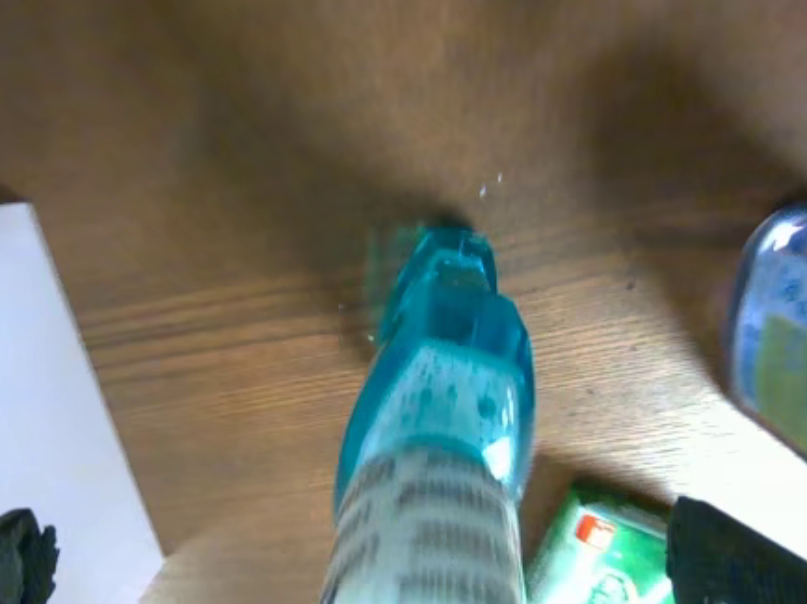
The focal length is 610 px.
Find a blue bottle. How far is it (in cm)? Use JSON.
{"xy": [423, 593], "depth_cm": 8.1}
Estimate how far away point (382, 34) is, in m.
0.223
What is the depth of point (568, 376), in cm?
24.6
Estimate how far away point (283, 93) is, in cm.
23.5
